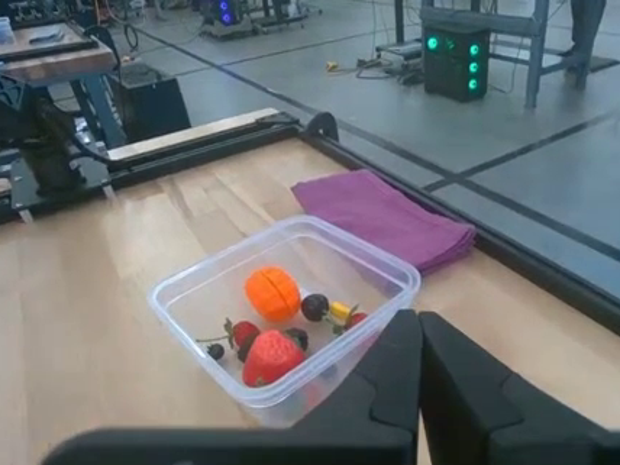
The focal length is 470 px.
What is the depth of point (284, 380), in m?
0.30
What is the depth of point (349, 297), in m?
0.45
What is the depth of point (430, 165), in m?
2.66
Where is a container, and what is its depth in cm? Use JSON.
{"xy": [341, 268], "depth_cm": 44.6}
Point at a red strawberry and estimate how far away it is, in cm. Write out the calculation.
Pixel: (277, 355)
Opposite edges: (243, 375), (291, 341)
Size in the image = sqrt((291 - 243)**2 + (375 - 341)**2) = 59 px
True size ~ 4.4 cm
Depth = focal length * true size / size in the image = 470 * 4.4 / 59 = 35.1 cm
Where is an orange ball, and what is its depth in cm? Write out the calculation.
Pixel: (273, 294)
Opposite edges: (256, 271), (291, 317)
Size in the image = sqrt((291 - 256)**2 + (317 - 271)**2) = 58 px
True size ~ 5.3 cm
Depth = focal length * true size / size in the image = 470 * 5.3 / 58 = 42.9 cm
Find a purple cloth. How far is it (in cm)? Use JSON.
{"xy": [346, 197], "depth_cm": 59.6}
